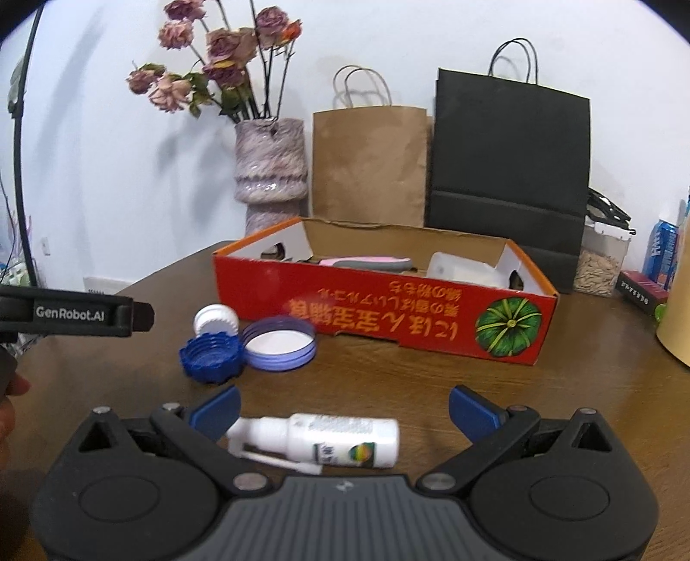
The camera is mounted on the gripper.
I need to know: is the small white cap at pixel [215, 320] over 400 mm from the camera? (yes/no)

No.

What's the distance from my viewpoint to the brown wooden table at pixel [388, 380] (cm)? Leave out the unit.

25.0

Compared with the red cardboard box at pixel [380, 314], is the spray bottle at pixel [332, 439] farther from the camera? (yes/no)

No.

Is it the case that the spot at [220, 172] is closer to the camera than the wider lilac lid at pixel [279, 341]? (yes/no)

No.

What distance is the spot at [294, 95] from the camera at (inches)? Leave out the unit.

20.9

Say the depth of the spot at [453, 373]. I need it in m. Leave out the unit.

0.258

